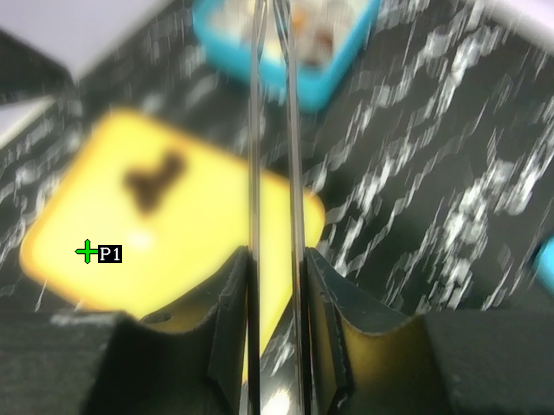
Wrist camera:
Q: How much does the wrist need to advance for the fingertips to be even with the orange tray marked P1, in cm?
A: Approx. 13.8 centimetres.
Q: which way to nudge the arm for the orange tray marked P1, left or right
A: Left, as far as I can tell.
